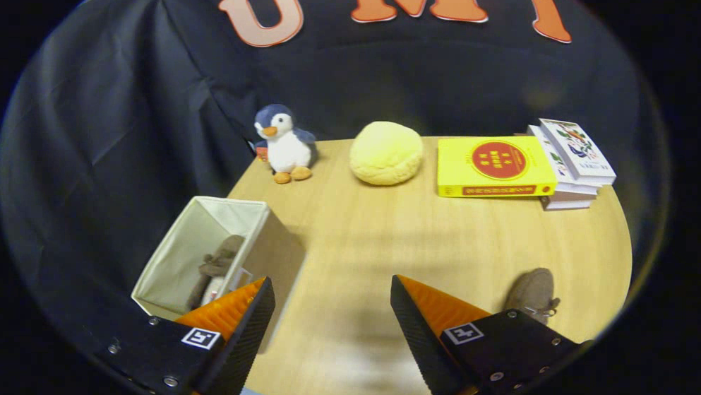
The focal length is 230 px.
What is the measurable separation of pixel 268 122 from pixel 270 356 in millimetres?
573

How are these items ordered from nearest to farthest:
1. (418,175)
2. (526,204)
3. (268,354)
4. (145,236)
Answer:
(268,354) → (526,204) → (418,175) → (145,236)

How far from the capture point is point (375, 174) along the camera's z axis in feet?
1.589

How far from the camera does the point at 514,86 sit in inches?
17.71

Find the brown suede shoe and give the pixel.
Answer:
(534,292)

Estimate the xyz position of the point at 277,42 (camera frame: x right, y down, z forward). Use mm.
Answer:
(-224, -573, 562)

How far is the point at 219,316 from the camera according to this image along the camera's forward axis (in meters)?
0.086

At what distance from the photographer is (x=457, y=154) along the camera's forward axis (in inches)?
19.46

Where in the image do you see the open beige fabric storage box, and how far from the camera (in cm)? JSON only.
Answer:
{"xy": [194, 250], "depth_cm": 37.4}

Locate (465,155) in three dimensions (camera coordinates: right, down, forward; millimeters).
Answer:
(268, -106, 482)

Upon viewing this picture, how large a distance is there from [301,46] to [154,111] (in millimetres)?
663

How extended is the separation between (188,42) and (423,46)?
93.9 centimetres

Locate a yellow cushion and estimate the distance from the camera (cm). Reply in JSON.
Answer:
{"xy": [386, 152], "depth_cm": 46.2}

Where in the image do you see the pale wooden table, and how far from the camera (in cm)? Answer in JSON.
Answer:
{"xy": [353, 256], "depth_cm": 42.1}

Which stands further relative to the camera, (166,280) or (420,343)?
(166,280)

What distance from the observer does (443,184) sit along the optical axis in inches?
17.63

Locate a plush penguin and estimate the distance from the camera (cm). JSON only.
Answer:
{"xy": [286, 144], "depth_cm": 56.5}

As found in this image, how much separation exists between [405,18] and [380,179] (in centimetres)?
48.9

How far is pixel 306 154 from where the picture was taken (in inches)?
23.45

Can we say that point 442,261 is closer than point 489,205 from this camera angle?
Yes

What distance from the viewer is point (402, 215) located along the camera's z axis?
464 millimetres

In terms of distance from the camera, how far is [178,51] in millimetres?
570
